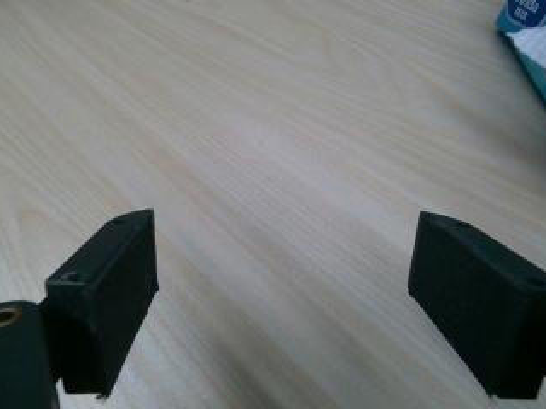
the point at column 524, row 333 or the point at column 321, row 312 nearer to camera The point at column 524, row 333 is closest.
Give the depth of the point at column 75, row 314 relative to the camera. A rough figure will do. The point at column 75, row 314 sits about 6 cm away.
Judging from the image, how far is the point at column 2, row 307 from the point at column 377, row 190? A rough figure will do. 14 cm or so.
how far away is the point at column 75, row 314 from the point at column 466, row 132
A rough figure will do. Around 17 cm.
